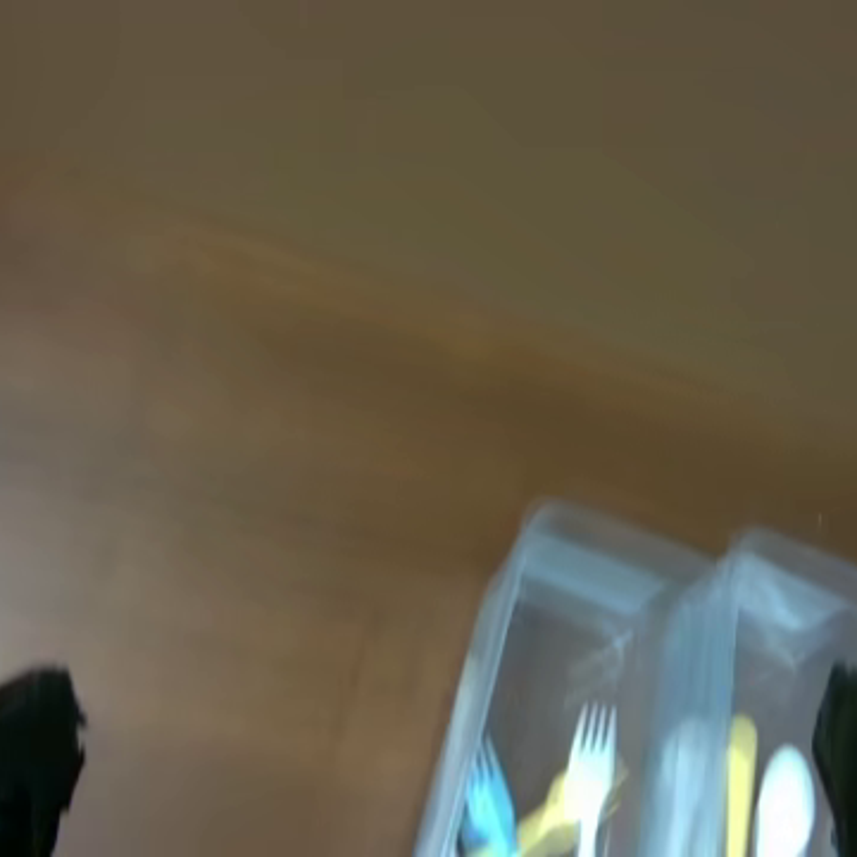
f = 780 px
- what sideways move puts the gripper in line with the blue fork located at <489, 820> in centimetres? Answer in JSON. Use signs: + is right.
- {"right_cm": 2.2}
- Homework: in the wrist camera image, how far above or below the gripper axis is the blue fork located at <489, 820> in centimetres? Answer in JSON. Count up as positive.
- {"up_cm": -33.3}
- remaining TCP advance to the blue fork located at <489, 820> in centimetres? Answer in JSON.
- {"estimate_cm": 23.6}
